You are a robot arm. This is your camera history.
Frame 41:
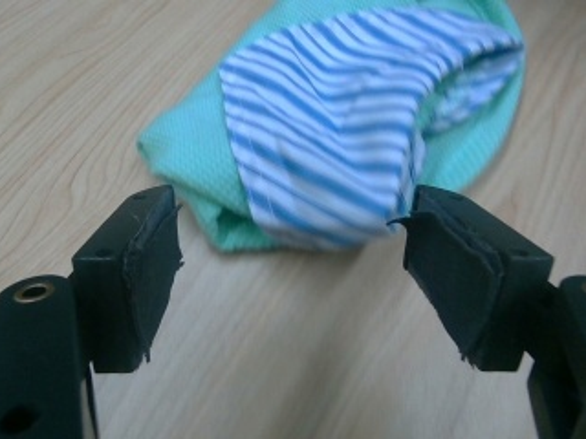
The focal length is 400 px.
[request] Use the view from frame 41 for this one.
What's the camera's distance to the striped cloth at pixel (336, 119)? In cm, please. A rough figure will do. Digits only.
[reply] 14
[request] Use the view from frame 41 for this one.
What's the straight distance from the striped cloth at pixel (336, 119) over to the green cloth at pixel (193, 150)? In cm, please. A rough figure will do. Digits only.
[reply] 5
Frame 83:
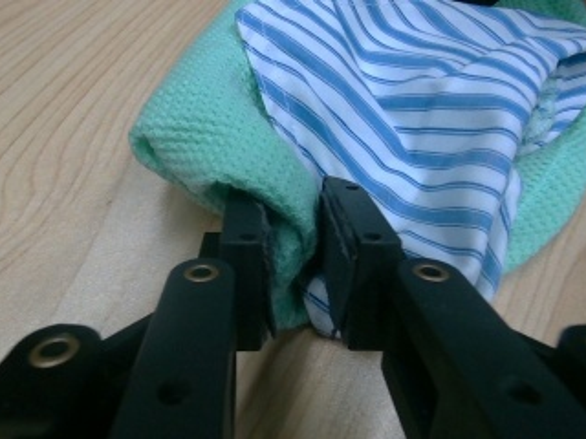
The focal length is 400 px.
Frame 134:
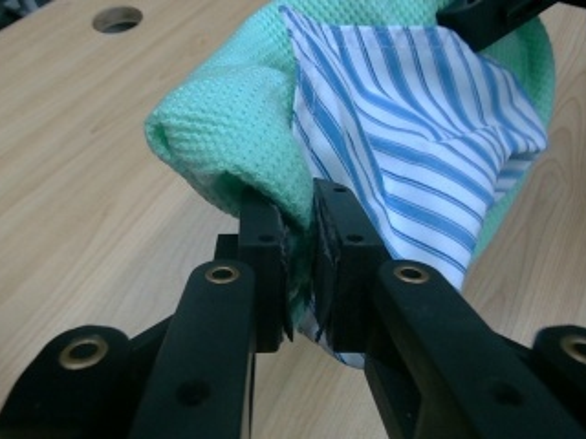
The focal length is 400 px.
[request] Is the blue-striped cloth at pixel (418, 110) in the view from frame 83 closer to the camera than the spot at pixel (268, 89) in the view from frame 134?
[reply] no
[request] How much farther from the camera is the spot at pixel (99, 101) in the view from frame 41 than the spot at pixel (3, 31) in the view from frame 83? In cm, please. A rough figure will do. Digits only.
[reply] 6
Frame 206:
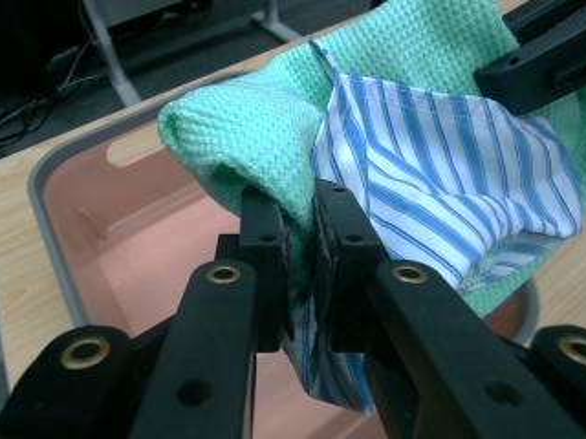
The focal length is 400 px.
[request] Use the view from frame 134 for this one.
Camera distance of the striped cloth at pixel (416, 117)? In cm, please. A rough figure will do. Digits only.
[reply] 13
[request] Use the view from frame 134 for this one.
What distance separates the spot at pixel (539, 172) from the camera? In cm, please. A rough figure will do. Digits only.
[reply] 29
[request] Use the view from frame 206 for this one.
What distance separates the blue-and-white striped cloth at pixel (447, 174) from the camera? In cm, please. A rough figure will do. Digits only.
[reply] 14
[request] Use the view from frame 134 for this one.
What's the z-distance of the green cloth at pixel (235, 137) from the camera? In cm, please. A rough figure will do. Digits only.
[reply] 9
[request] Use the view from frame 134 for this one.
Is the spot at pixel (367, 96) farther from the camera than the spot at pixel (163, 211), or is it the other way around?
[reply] spot at pixel (163, 211)
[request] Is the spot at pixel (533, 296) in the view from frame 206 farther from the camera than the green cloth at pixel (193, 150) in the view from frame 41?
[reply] yes
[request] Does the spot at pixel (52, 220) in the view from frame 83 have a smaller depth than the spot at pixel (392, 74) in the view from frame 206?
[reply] yes
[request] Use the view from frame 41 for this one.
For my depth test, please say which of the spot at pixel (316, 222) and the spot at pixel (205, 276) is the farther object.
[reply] spot at pixel (205, 276)
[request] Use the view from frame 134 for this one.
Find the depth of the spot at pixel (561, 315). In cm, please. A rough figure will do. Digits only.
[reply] 23
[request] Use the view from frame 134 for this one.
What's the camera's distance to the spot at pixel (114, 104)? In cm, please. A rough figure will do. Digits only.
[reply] 31
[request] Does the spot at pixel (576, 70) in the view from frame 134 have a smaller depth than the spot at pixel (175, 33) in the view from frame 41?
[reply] no
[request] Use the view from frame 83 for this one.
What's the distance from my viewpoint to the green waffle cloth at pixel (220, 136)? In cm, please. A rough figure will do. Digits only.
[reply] 9
